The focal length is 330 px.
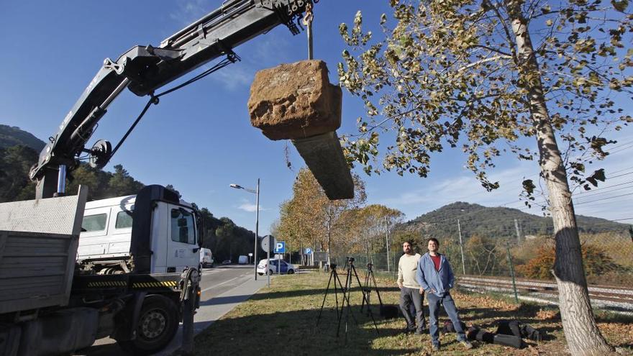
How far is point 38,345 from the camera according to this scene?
4.62 meters

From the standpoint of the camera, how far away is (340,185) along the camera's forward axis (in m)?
3.14

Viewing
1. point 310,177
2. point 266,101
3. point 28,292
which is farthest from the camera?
point 310,177

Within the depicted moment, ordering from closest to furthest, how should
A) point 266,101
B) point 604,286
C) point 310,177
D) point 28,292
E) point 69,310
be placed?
1. point 266,101
2. point 28,292
3. point 69,310
4. point 604,286
5. point 310,177

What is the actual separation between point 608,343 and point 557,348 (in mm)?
746

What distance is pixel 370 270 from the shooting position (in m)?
9.30

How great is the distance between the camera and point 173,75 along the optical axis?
721 cm

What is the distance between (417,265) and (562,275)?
2298mm

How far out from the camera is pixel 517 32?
612 centimetres

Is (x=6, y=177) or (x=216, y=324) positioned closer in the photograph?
(x=216, y=324)

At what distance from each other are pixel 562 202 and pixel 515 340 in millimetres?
2478

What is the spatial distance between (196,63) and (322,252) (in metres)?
21.6

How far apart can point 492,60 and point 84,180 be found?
45.5 metres

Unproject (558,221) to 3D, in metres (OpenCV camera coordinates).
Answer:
(4.03, 0.73, 5.57)

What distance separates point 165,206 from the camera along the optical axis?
7871mm

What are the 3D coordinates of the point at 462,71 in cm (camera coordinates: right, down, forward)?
(266, -194, 612)

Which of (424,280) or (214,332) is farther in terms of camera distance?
(214,332)

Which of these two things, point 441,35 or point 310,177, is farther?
point 310,177

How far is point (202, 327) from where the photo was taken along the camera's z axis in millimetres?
8250

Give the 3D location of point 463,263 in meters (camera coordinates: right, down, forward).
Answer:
(7.70, 4.48, 17.53)

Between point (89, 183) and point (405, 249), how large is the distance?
144ft

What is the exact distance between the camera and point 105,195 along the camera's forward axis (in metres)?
47.4

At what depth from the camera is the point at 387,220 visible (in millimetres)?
40000
